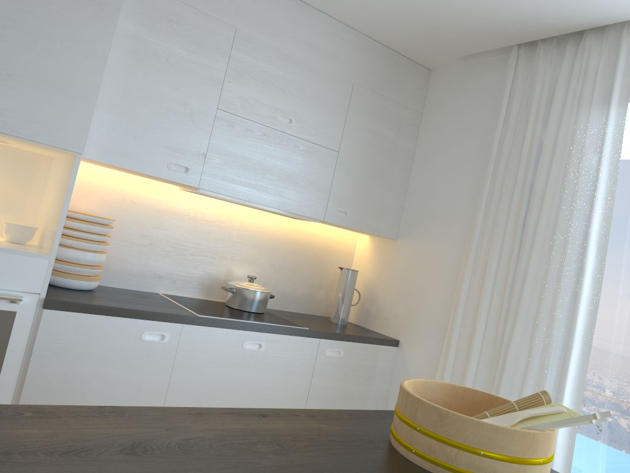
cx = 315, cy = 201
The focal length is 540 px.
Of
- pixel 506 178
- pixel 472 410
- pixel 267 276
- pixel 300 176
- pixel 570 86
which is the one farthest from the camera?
pixel 267 276

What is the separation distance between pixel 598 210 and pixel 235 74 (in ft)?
6.11

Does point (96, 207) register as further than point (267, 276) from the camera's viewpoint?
No

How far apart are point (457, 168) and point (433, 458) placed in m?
2.27

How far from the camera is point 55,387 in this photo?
2215mm

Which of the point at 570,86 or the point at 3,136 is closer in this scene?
the point at 3,136

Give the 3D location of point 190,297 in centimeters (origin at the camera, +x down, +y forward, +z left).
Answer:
(55, 313, 72)

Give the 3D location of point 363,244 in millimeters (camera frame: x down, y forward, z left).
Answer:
(291, 3773, -339)

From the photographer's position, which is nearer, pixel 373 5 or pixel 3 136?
pixel 3 136

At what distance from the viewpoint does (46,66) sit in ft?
7.02

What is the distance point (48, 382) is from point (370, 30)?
2456mm

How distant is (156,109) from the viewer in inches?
102

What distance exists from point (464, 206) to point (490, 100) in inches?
25.0

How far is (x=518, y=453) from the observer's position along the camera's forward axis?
116cm

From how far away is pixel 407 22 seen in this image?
3.01m

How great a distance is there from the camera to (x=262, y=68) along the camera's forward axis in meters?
2.91

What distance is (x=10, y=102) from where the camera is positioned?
207 centimetres

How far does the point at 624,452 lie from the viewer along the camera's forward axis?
228 centimetres

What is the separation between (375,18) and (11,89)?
6.15 feet

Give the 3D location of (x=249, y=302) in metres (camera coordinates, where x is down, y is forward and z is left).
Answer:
(0.56, 3.06, 0.37)

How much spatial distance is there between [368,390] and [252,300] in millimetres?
871

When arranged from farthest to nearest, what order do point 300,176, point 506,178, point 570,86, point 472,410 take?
point 300,176, point 506,178, point 570,86, point 472,410

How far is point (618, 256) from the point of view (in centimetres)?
248
